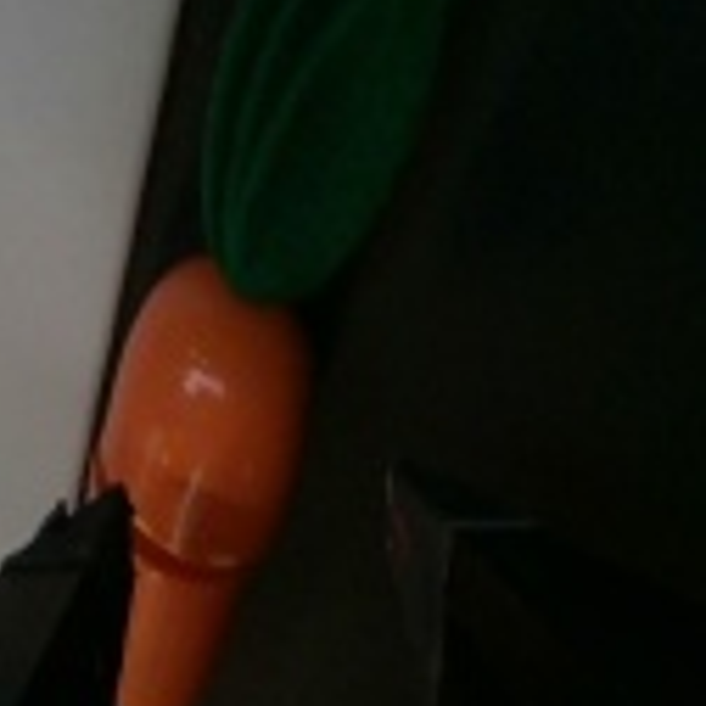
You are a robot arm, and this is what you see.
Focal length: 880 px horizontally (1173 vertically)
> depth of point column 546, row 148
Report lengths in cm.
14.5
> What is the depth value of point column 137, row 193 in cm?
15.9
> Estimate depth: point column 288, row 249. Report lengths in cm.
14.2
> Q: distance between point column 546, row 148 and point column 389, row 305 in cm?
3.3
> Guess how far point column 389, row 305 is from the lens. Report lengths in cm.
15.9
